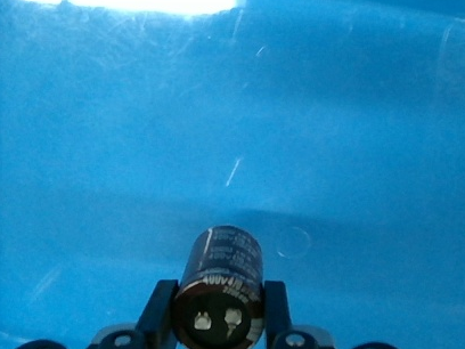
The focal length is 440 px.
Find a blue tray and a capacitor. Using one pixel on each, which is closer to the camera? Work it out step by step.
Blue tray: at (125, 66), depth ~ 19.0 cm
Capacitor: at (219, 299), depth ~ 13.8 cm
Compare the depths: 13.8 < 19.0
Closer: capacitor
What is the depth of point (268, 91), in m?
0.19
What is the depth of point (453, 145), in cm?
18.7
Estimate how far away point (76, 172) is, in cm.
20.6
